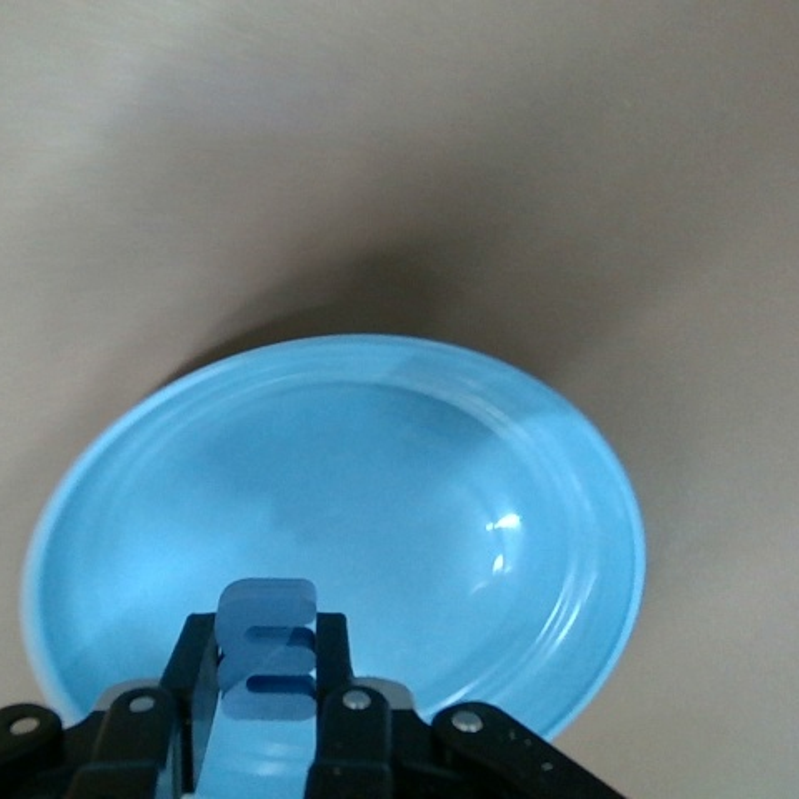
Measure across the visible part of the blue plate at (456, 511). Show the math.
Actual size ~ 18.2 cm
Edge pixels: (40, 521), (642, 542)
Size in pixels = sqrt((642 - 40)**2 + (542 - 521)**2) = 602 px
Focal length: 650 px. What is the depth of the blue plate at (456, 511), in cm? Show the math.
Distance = focal length * actual size / size in pixels = 650 * 18.2 / 602 = 19.7 cm
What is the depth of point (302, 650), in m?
0.148
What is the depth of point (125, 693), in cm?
12.0
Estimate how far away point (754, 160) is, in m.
0.184
